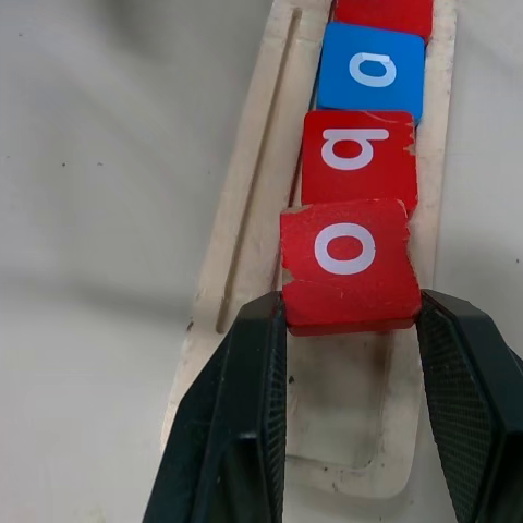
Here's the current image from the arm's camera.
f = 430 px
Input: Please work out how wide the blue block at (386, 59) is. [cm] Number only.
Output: 3.1
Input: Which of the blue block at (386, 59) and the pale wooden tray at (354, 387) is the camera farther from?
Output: blue block
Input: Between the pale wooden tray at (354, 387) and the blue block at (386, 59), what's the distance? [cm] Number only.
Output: 9.8
